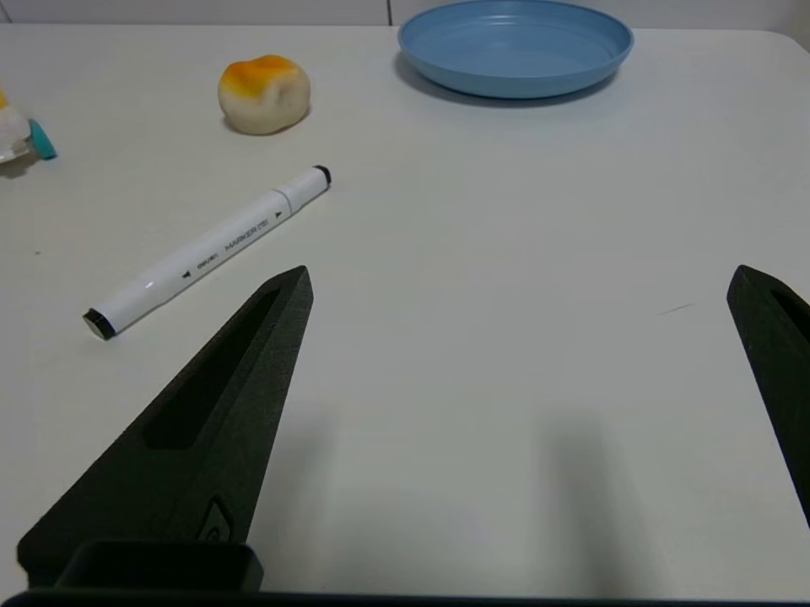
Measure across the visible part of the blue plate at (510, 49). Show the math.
Real size ≈ 19.6 cm
Opposite edges: (402, 49), (630, 49)
Size in pixels = 630 − 402 = 228 px
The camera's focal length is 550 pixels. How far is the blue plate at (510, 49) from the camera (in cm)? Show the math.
Distance from the camera = focal length × real size ÷ size in pixels = 550 × 19.6 ÷ 228 = 47.3 cm
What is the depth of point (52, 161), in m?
0.37
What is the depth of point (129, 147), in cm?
38.0
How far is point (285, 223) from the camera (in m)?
0.32
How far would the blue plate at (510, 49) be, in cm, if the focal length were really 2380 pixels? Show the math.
Distance from the camera = focal length × real size ÷ size in pixels = 2380 × 19.6 ÷ 228 = 204.6 cm
